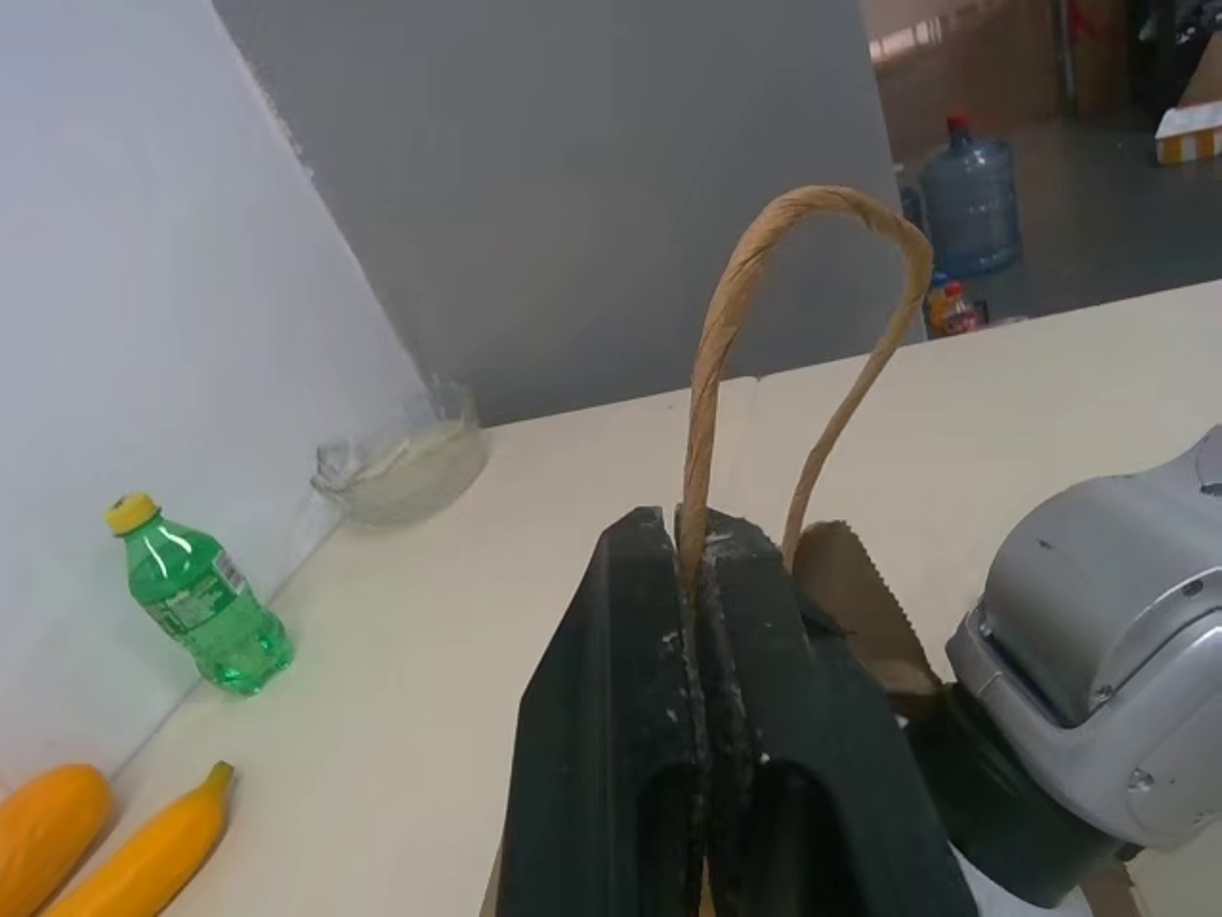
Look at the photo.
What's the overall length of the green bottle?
around 161 millimeters
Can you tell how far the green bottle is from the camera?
It's about 508 millimeters away.
